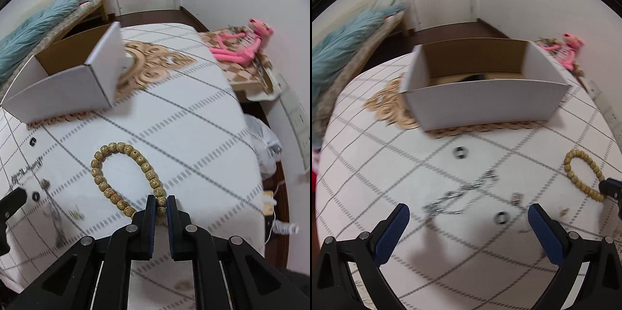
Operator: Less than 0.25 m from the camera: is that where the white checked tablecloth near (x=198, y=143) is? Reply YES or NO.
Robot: YES
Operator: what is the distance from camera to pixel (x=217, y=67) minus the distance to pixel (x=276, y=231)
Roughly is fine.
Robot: -0.21 m
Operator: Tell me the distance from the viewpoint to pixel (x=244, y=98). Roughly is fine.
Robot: 0.49 m
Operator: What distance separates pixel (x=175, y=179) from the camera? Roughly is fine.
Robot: 0.13 m
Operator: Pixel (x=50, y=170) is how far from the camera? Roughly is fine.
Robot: 0.15 m
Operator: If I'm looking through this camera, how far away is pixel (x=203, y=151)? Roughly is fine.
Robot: 0.14 m
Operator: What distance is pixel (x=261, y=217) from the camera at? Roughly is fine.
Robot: 0.11 m
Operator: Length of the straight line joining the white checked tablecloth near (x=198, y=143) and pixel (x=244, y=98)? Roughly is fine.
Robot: 0.53 m
